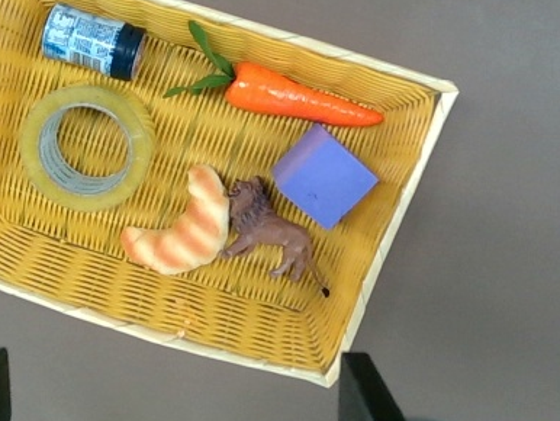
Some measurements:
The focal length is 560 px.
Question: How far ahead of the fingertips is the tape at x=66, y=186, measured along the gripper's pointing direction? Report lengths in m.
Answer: ~0.339 m

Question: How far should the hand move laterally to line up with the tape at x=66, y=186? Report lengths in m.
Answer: 0.120 m left

